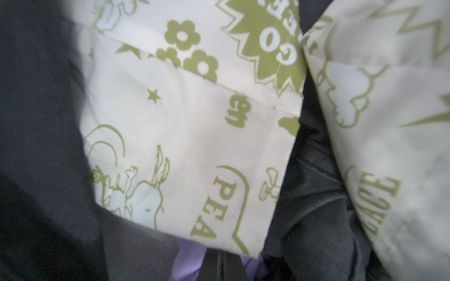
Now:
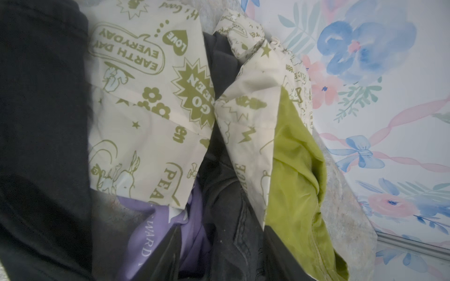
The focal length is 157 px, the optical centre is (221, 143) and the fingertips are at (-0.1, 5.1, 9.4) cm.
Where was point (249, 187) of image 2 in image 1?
[397, 227]
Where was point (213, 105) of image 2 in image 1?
[303, 42]
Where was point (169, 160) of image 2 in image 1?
[221, 161]
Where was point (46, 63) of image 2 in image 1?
out of view
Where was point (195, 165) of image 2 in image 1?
[274, 173]
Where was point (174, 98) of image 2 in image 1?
[223, 40]
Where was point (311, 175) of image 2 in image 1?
out of view
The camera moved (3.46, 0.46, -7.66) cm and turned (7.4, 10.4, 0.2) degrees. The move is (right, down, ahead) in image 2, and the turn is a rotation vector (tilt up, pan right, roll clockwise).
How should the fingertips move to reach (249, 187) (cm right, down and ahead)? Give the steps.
Same point in image 1: (397, 227)
Lens distortion: small
Corrected for the turn = (397, 227) rotated by (-7.4, -10.4, -0.2) degrees = (353, 238)
Shift in x = 353 - 249 = 104 px
Pixels from centre = 353 - 221 = 132 px
Depth = (focal length * move right - pixels from centre * move ahead) / shift = (157 * 3.46 - 132 * (-7.66)) / 104 = (543.22 - (-1011.12)) / 104 = 1554.34 / 104 = 14.9 cm
Right of the camera ≈ 2.7 cm
Down from the camera ≈ 3.9 cm
From the fingertips = (right, down, depth) - fingertips = (2.7, 3.9, 14.9) - (-0.1, 5.1, 9.4) = (2.8, -1.2, 5.5) cm
Between the fingers? no
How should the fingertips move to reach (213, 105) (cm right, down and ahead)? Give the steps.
Same point in image 1: (303, 42)
Lens distortion: small
Corrected for the turn = (303, 42) rotated by (-7.4, -10.4, -0.2) degrees = (265, 74)
Shift in x = 265 - 213 = 52 px
Pixels from centre = 265 - 221 = 44 px
Depth = (focal length * move right - pixels from centre * move ahead) / shift = (157 * 3.46 - 44 * (-7.66)) / 52 = (543.22 - (-337.04)) / 52 = 880.26 / 52 = 16.9 cm
Right of the camera ≈ -0.9 cm
Down from the camera ≈ -3.9 cm
From the fingertips = (right, down, depth) - fingertips = (-0.9, -3.9, 16.9) - (-0.1, 5.1, 9.4) = (-0.8, -9.0, 7.5) cm
Between the fingers? no
